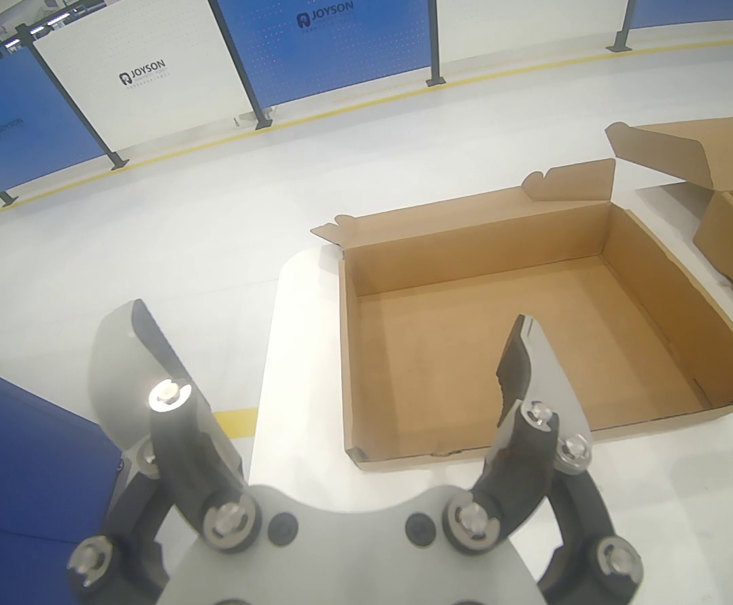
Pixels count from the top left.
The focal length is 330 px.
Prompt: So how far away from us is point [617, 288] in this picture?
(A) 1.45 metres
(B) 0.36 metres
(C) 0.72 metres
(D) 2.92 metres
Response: B

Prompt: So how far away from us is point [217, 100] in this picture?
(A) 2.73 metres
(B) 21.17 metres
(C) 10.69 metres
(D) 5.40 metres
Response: A

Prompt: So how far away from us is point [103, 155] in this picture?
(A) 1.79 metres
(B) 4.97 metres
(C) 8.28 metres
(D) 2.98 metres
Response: D

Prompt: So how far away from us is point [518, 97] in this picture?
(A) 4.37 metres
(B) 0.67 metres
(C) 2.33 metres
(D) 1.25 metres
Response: C

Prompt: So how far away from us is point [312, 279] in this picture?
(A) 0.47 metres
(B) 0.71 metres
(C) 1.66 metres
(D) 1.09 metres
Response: A

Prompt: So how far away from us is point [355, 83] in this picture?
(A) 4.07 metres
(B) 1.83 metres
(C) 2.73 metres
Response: C

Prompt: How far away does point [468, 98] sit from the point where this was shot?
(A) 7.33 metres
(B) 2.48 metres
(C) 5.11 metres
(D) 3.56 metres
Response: B

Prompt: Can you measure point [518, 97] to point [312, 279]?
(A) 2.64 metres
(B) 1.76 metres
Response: A

